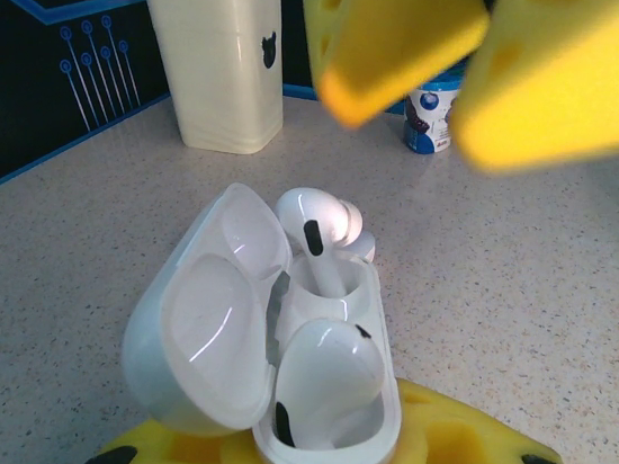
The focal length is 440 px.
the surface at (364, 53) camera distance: 0.109 m.
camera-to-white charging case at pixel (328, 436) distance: 0.059 m.
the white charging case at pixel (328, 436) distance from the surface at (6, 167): 0.665 m.
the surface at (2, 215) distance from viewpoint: 0.481 m.
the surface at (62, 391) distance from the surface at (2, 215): 0.270 m.
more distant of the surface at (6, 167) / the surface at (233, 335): The surface at (6, 167).
